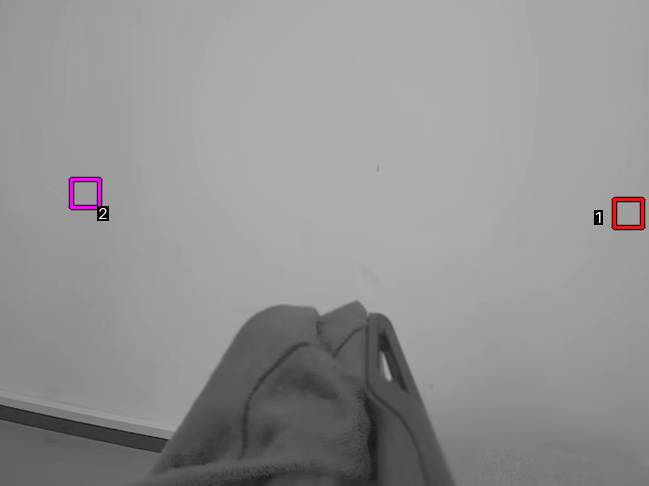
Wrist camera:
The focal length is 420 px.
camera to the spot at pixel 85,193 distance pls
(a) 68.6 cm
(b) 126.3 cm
a
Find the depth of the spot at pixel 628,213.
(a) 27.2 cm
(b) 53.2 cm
b
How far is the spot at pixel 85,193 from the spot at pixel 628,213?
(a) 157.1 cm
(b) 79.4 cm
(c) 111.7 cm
b
